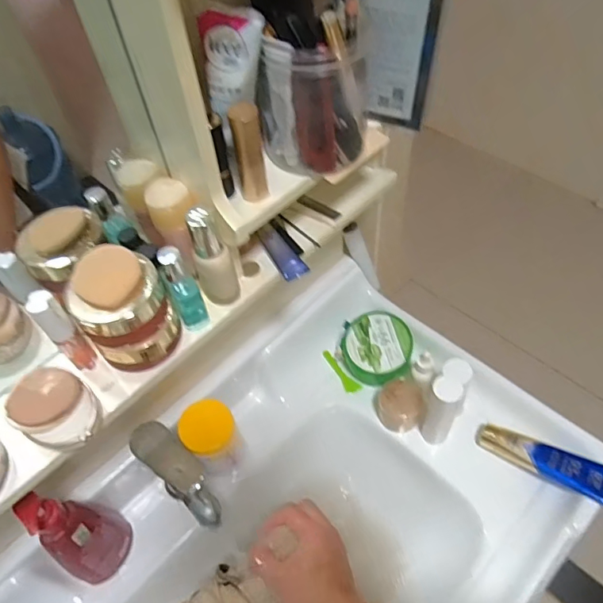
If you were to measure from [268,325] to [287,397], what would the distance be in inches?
4.49

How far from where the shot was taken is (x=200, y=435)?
63.1 centimetres

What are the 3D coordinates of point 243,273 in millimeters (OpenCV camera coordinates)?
(-59, -29, 520)

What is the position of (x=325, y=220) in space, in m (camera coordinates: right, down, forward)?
(0.027, -0.089, 0.558)

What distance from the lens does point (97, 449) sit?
651mm

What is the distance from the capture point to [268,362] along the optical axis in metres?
0.75

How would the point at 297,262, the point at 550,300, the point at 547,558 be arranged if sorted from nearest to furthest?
the point at 297,262, the point at 547,558, the point at 550,300

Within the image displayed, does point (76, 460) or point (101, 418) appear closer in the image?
point (101, 418)

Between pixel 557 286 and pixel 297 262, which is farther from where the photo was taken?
pixel 557 286

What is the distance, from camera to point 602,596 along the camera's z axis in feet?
4.01

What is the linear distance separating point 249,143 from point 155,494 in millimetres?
533

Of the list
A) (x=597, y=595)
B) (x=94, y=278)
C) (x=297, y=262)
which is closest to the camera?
(x=94, y=278)

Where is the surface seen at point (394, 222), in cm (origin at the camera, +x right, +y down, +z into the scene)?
(16.6, -14.1, 89.8)

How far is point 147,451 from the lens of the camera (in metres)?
0.56

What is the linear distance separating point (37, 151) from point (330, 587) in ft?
6.48

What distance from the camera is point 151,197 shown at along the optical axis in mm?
435

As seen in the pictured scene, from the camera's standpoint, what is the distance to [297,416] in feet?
2.52

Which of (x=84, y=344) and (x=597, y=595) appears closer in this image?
(x=84, y=344)

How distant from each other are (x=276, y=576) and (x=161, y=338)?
24.2cm

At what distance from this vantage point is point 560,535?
1.971ft

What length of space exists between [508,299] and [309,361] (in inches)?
47.87

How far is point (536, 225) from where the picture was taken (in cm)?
183.1

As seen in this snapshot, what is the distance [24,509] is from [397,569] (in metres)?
0.50
